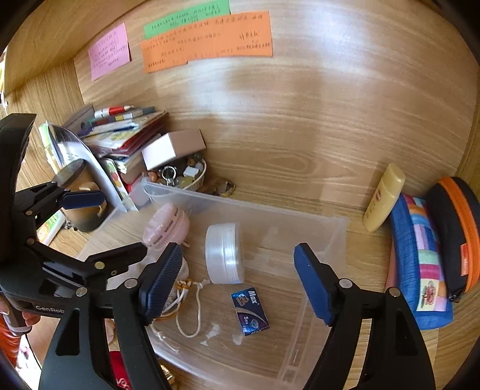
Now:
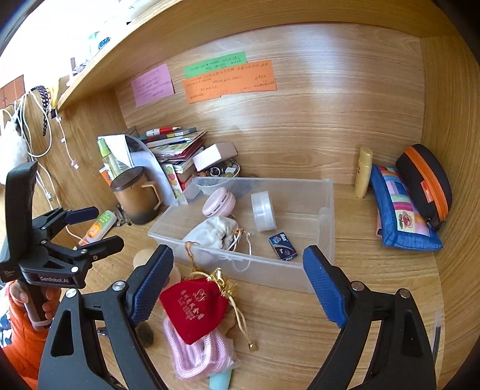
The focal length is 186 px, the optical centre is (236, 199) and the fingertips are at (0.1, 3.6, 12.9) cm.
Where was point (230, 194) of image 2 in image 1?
[180, 216]
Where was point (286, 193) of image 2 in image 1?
[266, 226]
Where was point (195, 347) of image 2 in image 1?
out of view
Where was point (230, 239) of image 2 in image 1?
[171, 294]
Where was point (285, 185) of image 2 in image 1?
[264, 215]
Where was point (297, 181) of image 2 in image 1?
[283, 212]
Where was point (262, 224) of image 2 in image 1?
[219, 278]
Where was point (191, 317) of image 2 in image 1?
out of view
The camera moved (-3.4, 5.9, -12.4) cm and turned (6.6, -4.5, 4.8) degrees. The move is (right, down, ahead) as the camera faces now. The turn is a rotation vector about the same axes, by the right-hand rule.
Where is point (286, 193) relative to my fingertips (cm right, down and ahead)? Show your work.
Match in image 1: (266, 226)
Lens distortion: small
Without the rotation = (266, 226) rotated by (-6.6, 4.5, -4.8) degrees = (285, 246)
Shift in y = 246 - 193 = 53 px
Pixels from centre = 246 - 199 = 47 px
Depth = (focal length * move down - pixels from centre * move ahead) / shift = (186 * 5.9 - 47 * (-12.4)) / 53 = (1097.4 - (-582.8)) / 53 = 1680.2 / 53 = 31.7 cm
Right of the camera = (x - centre x) * depth / focal length = (286 - 236) * 31.7 / 186 = 8.5 cm
Down from the camera = (y - centre y) * depth / focal length = (193 - 199) * 31.7 / 186 = -1.0 cm
From the fingertips = (right, down, depth) - fingertips = (8.5, -1.0, 31.7) - (0.1, 3.6, 12.9) = (8.4, -4.6, 18.8) cm
Would closing now pinch that exact spot? no
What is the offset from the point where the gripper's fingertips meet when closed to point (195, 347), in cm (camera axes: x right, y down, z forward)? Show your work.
Match in image 1: out of view, so can't triangulate
Depth by eye: about 15.2 cm
Right of the camera: about -4.6 cm
Down from the camera: about 16.2 cm
From the fingertips = (right, down, depth) - fingertips = (-4.6, 16.2, 15.2) - (0.1, 3.6, 12.9) = (-4.7, 12.6, 2.3) cm
Would closing now pinch that exact spot? no
